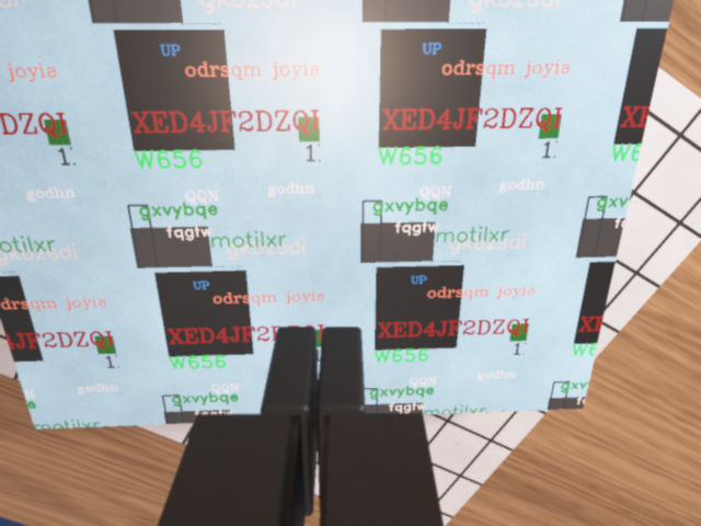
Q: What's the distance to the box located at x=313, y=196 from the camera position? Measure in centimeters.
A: 21.0 centimeters
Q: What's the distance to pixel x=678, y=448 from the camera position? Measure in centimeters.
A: 34.1 centimeters
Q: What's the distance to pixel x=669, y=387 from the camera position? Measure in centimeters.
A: 32.0 centimeters
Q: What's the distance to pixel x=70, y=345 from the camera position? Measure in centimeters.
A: 23.2 centimeters
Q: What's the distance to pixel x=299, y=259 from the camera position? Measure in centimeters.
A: 22.1 centimeters
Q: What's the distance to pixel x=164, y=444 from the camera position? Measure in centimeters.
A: 31.8 centimeters
